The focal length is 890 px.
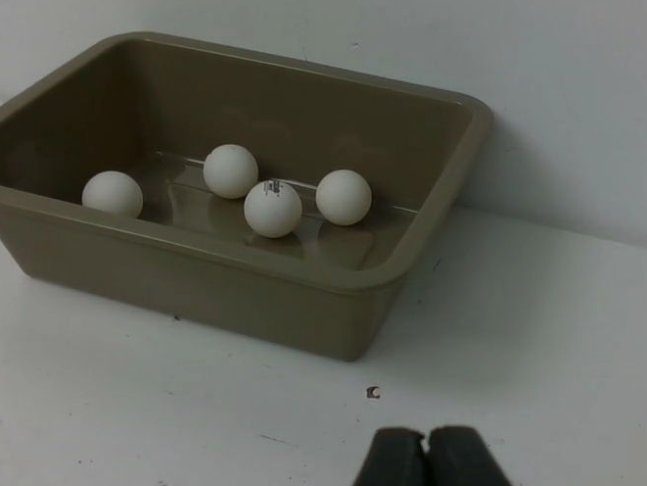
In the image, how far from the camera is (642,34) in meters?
0.547

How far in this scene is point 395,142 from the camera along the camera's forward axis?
64.7cm

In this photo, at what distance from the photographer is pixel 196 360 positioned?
21.67 inches

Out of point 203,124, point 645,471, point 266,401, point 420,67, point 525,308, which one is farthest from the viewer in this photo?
point 203,124

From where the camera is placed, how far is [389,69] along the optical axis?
25.19 inches

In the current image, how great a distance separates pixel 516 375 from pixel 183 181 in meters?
0.316

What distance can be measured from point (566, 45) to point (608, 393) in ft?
0.742

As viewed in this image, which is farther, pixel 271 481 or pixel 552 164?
pixel 552 164

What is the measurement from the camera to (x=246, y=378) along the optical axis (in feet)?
1.760

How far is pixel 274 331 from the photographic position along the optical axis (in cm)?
54.2

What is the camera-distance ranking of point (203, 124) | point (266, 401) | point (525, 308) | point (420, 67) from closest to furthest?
point (266, 401)
point (525, 308)
point (420, 67)
point (203, 124)

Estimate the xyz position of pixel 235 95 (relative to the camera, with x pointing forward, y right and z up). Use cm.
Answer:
(68.4, -6.6, 11.2)

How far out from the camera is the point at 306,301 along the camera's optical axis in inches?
19.63

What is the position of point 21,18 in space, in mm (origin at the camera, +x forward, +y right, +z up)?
(757, -246, 183)

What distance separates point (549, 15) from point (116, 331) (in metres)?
0.341

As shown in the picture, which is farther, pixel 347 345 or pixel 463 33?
pixel 463 33

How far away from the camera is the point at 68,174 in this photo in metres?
0.677

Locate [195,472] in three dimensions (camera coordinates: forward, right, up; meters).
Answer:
(0.482, -0.068, -0.123)

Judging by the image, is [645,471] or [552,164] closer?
[645,471]

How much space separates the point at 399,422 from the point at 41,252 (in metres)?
0.251

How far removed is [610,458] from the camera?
1.572ft

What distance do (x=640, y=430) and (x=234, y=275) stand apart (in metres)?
0.248
